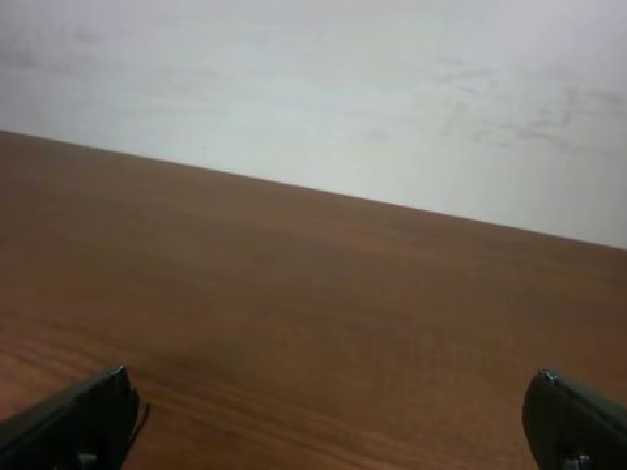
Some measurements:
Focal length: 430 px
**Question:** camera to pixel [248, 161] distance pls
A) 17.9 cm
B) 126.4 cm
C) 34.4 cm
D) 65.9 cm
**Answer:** D) 65.9 cm

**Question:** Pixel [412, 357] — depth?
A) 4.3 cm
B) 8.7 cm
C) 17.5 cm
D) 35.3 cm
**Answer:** D) 35.3 cm

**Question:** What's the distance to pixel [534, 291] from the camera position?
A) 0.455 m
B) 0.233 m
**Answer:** A) 0.455 m

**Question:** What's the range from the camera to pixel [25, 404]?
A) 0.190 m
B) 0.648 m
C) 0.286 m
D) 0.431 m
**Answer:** C) 0.286 m

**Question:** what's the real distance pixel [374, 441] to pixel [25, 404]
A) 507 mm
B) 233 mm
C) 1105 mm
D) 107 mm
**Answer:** B) 233 mm

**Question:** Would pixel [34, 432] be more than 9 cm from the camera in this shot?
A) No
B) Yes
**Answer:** A) No

